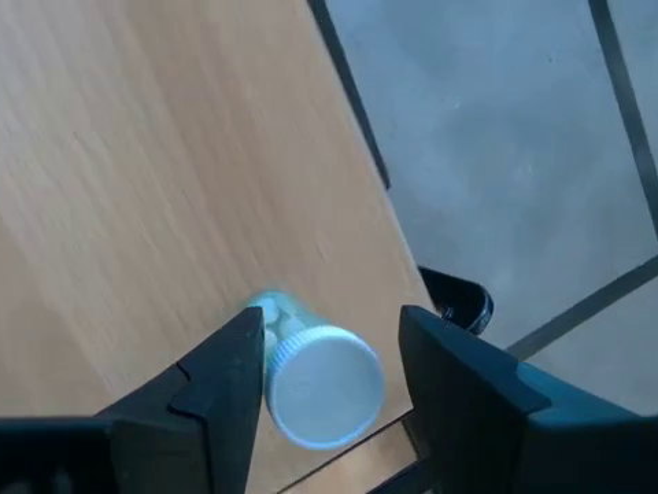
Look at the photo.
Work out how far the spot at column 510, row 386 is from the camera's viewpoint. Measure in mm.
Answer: 68 mm.
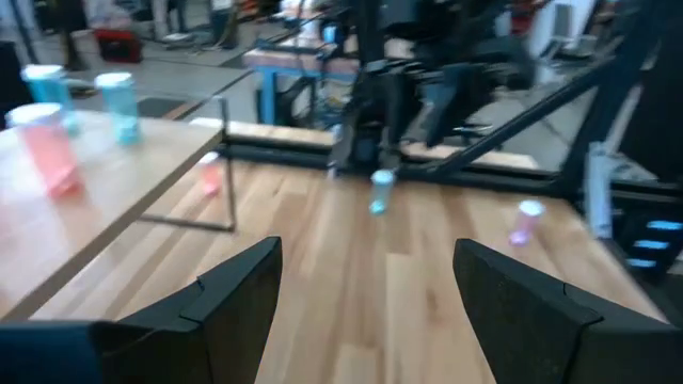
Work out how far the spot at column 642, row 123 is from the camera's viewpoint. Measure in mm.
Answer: 2480 mm.
